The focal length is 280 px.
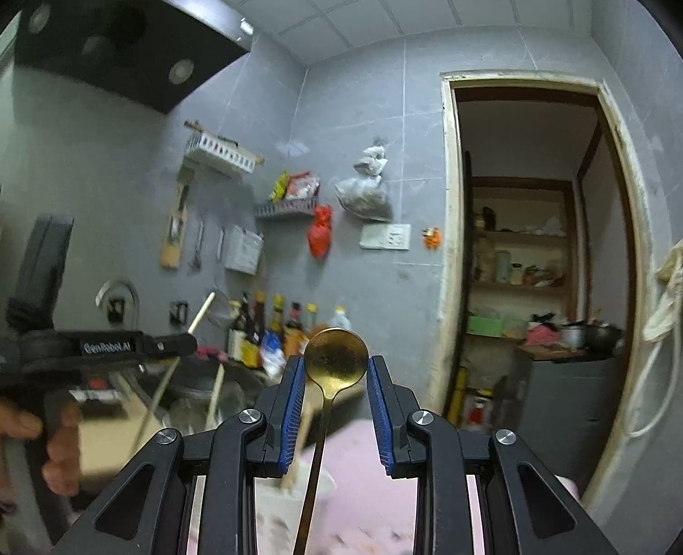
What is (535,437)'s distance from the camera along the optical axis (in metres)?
0.83

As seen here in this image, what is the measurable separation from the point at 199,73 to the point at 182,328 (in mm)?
821

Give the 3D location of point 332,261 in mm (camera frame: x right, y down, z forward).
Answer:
(-34, -57, 1029)

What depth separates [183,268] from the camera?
0.86 meters

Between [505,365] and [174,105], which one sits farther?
[505,365]

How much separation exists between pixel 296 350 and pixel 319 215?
1.645 feet

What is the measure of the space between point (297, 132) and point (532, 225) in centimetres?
178.0

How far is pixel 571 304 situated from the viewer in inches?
57.48

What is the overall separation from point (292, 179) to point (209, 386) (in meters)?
0.88

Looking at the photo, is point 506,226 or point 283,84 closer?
point 283,84

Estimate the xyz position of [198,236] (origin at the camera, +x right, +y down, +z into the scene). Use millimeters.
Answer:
(-507, -150, 902)

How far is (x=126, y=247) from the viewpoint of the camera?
67.2cm

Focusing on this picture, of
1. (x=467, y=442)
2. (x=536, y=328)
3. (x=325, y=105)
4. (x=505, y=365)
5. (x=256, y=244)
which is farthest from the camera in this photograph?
(x=505, y=365)

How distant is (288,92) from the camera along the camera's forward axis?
1.22 m

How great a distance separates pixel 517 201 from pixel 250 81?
2006 millimetres

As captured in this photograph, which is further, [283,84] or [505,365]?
[505,365]

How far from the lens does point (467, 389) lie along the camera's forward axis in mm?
1744

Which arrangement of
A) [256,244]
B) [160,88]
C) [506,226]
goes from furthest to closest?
[506,226]
[256,244]
[160,88]

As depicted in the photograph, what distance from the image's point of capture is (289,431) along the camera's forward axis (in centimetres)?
7.4

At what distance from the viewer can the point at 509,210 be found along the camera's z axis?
6.162 ft

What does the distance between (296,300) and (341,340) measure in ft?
3.24

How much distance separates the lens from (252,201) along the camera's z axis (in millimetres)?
1109

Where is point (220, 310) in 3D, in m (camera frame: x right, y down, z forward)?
(-0.453, 0.120, 0.979)
